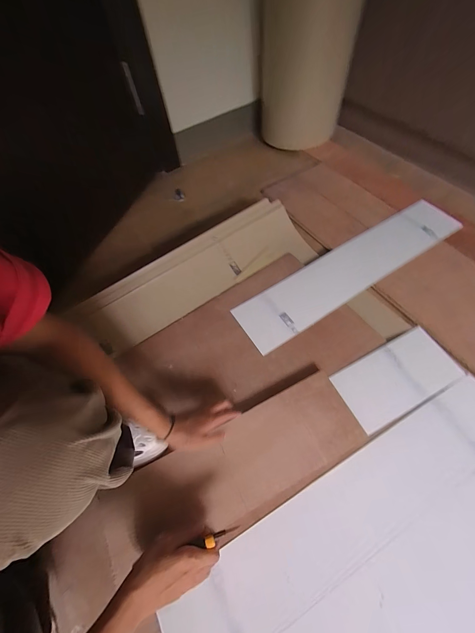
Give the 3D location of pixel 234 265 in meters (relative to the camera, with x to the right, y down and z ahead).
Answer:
(-0.005, -0.141, 0.708)

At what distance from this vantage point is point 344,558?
412mm

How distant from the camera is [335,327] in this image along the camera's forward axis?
24.03 inches

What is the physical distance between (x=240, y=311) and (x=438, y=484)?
51.8 centimetres

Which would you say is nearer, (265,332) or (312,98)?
(265,332)

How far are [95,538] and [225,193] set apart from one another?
90.7 centimetres

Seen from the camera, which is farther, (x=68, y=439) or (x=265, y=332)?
(x=265, y=332)

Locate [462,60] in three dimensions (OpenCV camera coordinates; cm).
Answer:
(64.7, -73.7, 72.1)

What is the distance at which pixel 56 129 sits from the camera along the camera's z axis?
0.856 metres

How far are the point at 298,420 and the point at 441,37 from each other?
1112 millimetres

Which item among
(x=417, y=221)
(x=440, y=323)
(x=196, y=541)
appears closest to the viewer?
(x=196, y=541)

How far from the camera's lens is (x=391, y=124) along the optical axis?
90.1 centimetres

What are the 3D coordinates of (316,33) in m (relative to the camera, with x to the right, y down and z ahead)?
(0.279, -0.987, 0.892)

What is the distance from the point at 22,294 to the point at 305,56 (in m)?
1.297

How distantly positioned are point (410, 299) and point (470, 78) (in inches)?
27.54

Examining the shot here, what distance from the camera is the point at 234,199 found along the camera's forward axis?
86.8 cm

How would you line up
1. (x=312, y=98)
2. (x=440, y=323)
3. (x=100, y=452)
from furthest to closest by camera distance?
(x=312, y=98) > (x=440, y=323) > (x=100, y=452)

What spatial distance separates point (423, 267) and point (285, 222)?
37.6 cm

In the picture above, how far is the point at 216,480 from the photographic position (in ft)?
1.533

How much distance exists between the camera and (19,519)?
15.5 centimetres

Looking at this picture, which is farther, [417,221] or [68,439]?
[417,221]

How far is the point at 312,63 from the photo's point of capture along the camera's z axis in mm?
995

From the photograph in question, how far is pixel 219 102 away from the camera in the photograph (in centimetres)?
87.3
